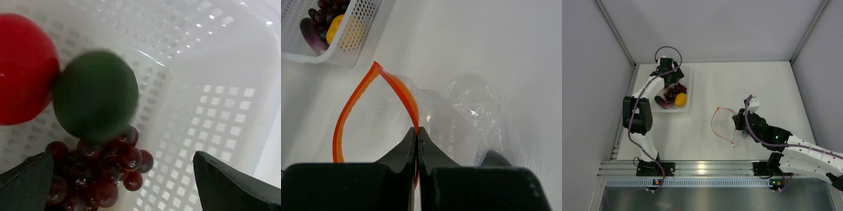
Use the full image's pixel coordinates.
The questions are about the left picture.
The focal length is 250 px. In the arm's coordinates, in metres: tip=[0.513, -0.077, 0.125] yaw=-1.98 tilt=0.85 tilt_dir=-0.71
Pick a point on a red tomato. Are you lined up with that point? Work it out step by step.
Red tomato: pixel (0, 69)
Where the gripper would land, going straight down: (104, 147)
Gap right in the picture ≈ -0.068 m
Gap up in the picture ≈ 0.054 m
Picture right, in the arm's axes = (cos(yaw), sin(yaw)) = (cos(-1.98), sin(-1.98)) = (-0.398, -0.917)
Picture up, in the arm's axes = (-sin(yaw), cos(yaw)) = (0.917, -0.398)
Move = gap right × picture right + gap up × picture up = -0.068 × (-0.398, -0.917) + 0.054 × (0.917, -0.398) = (0.077, 0.041) m
Target = tip + move = (0.513, -0.077) + (0.077, 0.041) = (0.590, -0.036) m
Distance to move = √(0.077² + 0.041²) = 0.087 m
Lined up (within 0.02 m)? 0.087 ≥ 0.02, so no
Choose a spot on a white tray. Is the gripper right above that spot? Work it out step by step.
White tray: pixel (218, 100)
Where the gripper would land, going straight down: (104, 147)
Gap right in the picture ≈ 0.093 m
Gap up in the picture ≈ 0.036 m
Picture right, in the arm's axes = (cos(yaw), sin(yaw)) = (cos(-1.98), sin(-1.98)) = (-0.398, -0.917)
Picture up, in the arm's axes = (-sin(yaw), cos(yaw)) = (0.917, -0.398)
Move = gap right × picture right + gap up × picture up = 0.093 × (-0.398, -0.917) + 0.036 × (0.917, -0.398) = (-0.004, -0.100) m
Target = tip + move = (0.513, -0.077) + (-0.004, -0.100) = (0.509, -0.177) m
Distance to move = √((-0.004)² + (-0.100)²) = 0.100 m
Lined up (within 0.02 m)? 0.100 ≥ 0.02, so no
